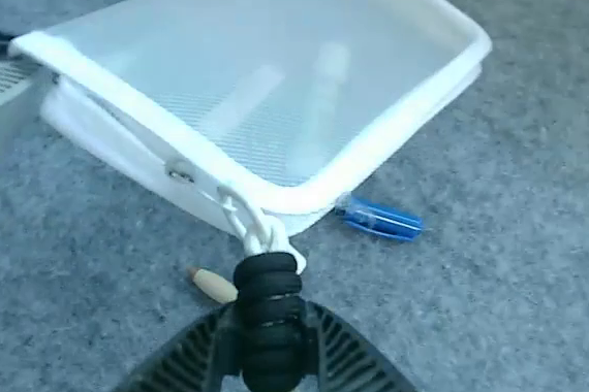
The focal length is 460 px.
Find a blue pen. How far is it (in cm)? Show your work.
Position in the image: (371, 218)
Edge pixels: (373, 233), (382, 206)
Size in the image = sqrt((382 - 373)^2 + (233 - 206)^2) = 28 px
Actual size ≈ 1.5 cm
Distance = focal length * actual size / size in the image = 460 * 1.5 / 28 = 24.6 cm
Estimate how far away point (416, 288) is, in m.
0.236
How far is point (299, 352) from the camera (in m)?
0.116
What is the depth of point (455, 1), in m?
0.293
